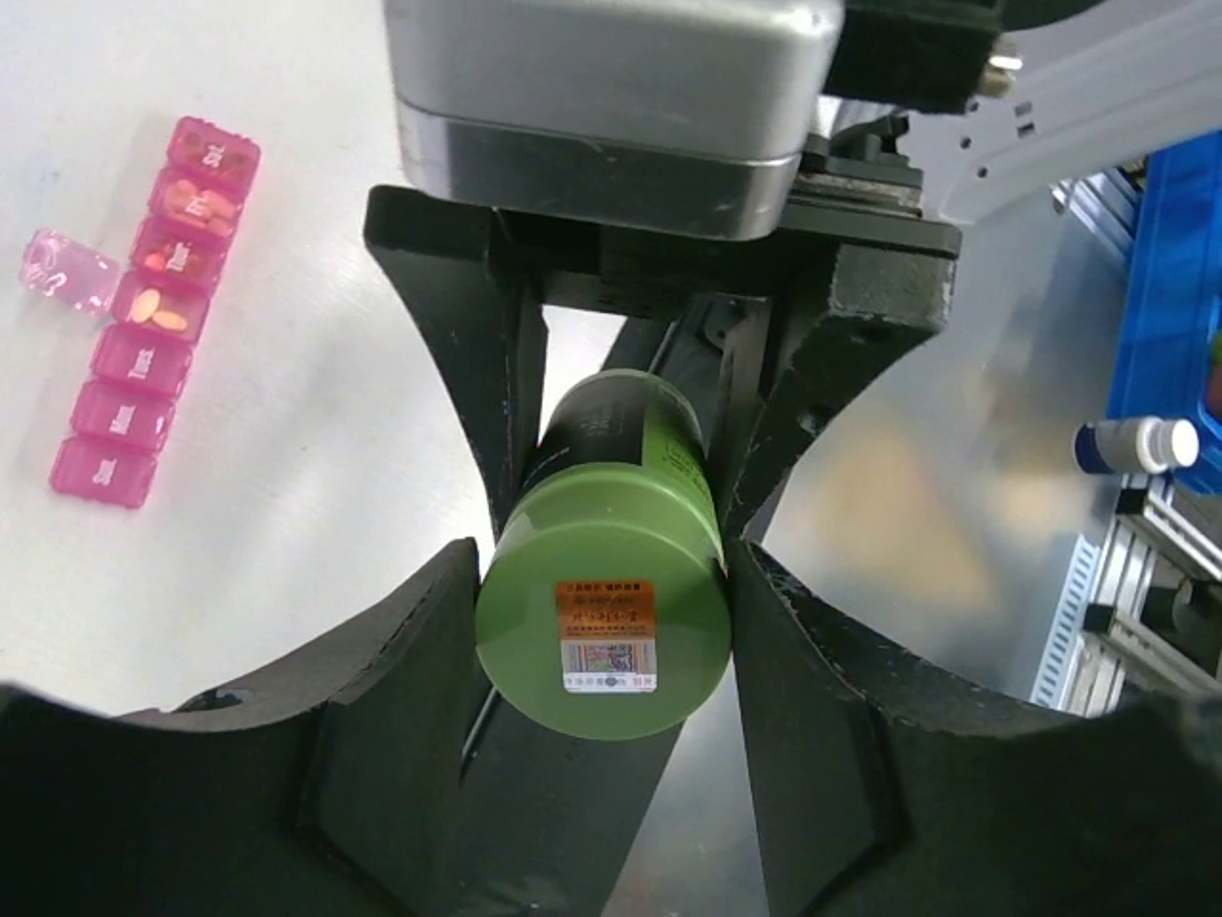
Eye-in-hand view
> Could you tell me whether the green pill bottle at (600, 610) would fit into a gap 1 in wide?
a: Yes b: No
b
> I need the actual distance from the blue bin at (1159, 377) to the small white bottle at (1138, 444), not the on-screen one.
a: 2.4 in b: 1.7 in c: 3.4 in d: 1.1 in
c
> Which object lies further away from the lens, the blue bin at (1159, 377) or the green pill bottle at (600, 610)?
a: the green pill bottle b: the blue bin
b
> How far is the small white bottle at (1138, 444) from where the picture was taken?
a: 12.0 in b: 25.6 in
b
